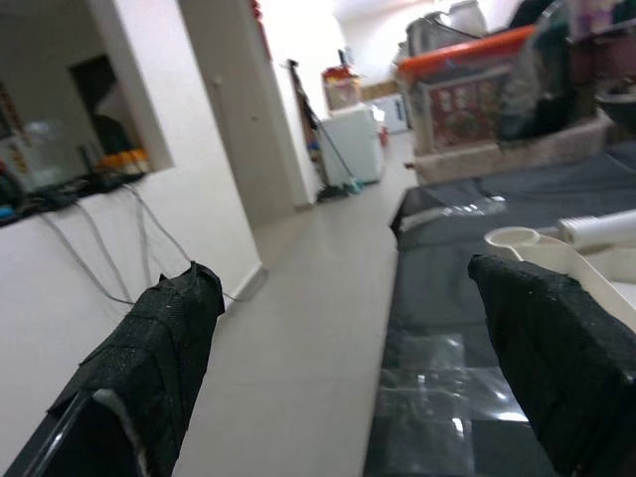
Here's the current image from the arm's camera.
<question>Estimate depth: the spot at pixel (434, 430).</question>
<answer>28.1 centimetres</answer>
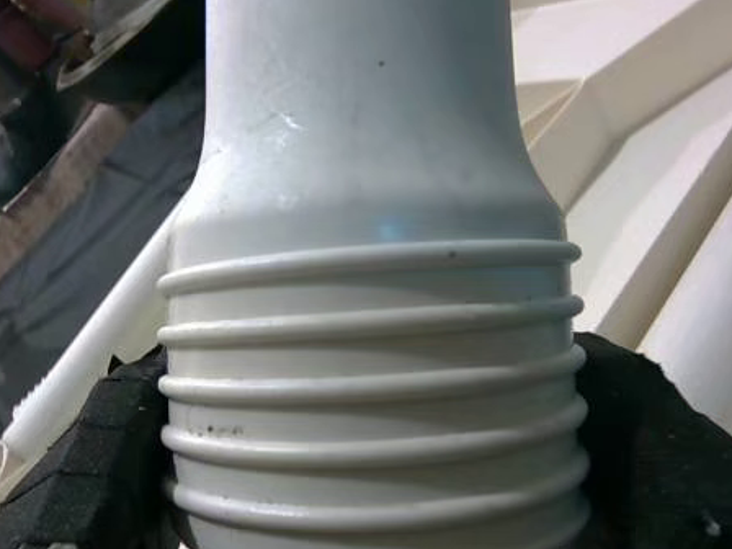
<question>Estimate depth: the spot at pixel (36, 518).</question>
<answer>6.2 centimetres</answer>
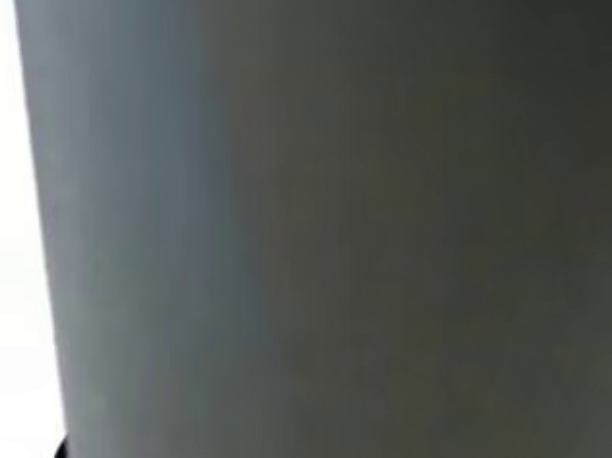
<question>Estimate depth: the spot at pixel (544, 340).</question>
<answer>4.4 centimetres</answer>
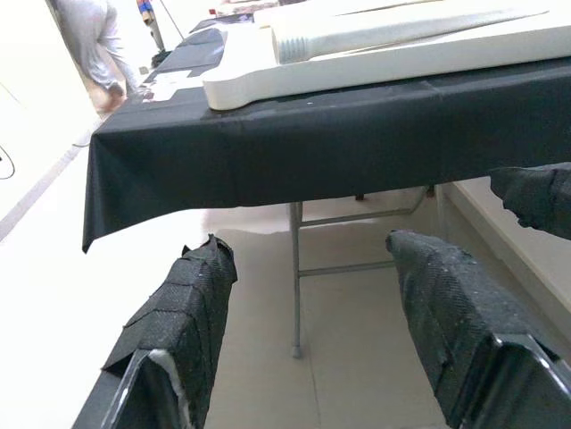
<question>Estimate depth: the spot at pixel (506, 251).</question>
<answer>105.0 centimetres</answer>
